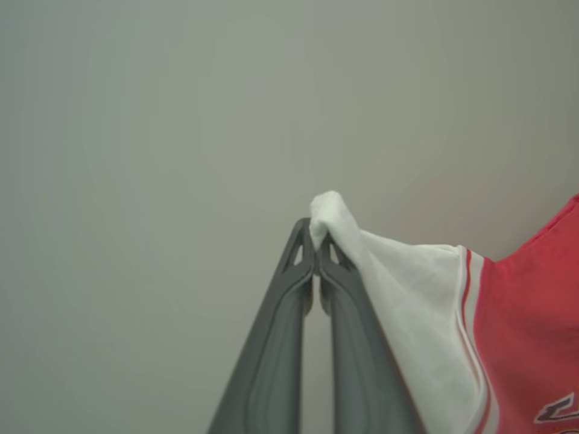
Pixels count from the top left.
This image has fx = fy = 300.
(1) Could you work out the distance between the point at <117, 413> and the point at <342, 129>? In cm, please.
Solution: 38.9 cm
(2) does the point at <330, 169> sit further than 66 cm away from the lens
(Y/N)
Solution: N
(3) Looking at this photo, what's the depth of the point at <313, 68>? In cm, please.
Solution: 30.6 cm
(4) Report the depth value at the point at <342, 129>. In cm, please.
Solution: 30.3 cm
(5) how far away is the point at <117, 413> from the camera in this shot
In cm, please.
Solution: 32.2 cm
(6) Please tell me the depth of the point at <74, 309> as seen from the camera. In cm, please.
Solution: 29.6 cm
(7) What is the distance between the camera and the point at <125, 138>? In cm, please.
Solution: 30.4 cm
